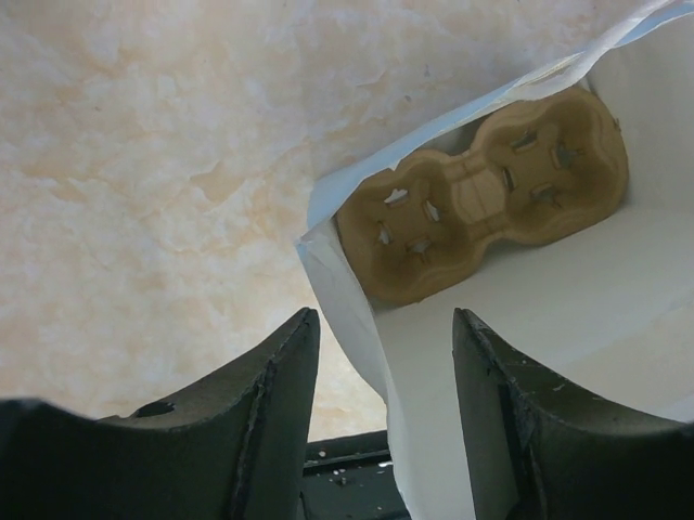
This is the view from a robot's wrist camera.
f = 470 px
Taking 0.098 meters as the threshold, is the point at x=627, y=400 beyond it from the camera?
Yes.
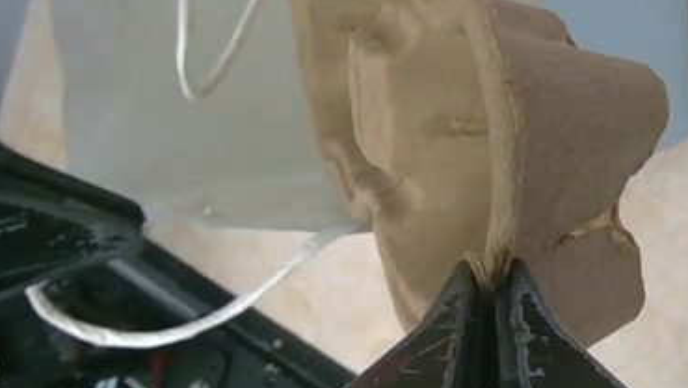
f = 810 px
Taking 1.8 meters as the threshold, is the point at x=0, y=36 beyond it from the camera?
No.
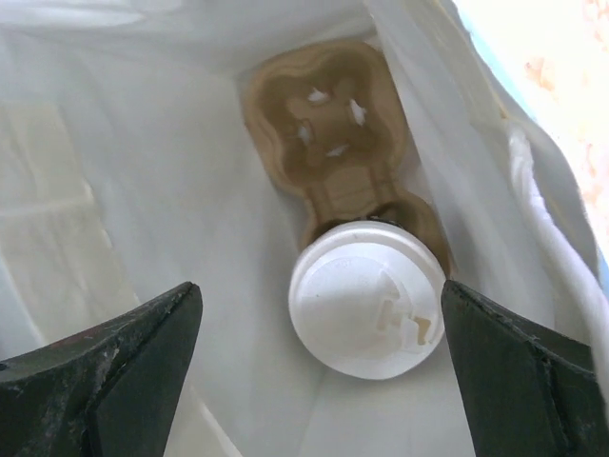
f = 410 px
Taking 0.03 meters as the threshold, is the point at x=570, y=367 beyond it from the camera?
Yes.
